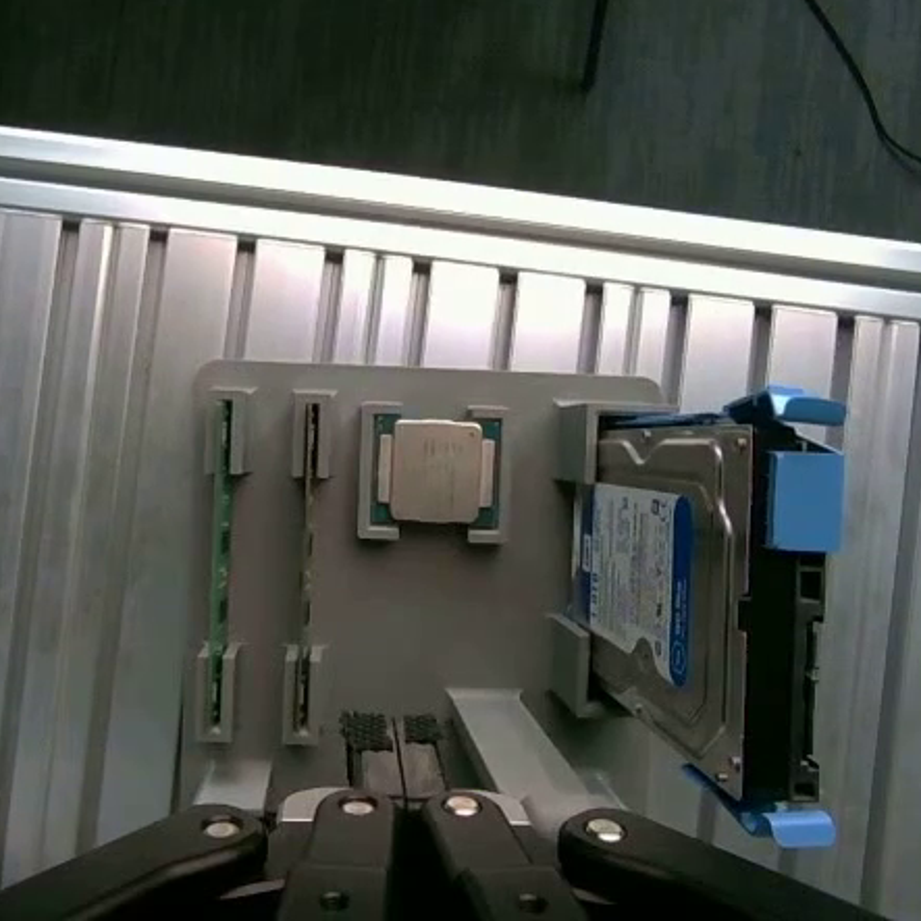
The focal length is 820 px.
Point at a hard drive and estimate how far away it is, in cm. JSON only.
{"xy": [701, 614], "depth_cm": 23.7}
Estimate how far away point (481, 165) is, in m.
1.23
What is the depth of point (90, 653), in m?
0.36
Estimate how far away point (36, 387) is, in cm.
36.4
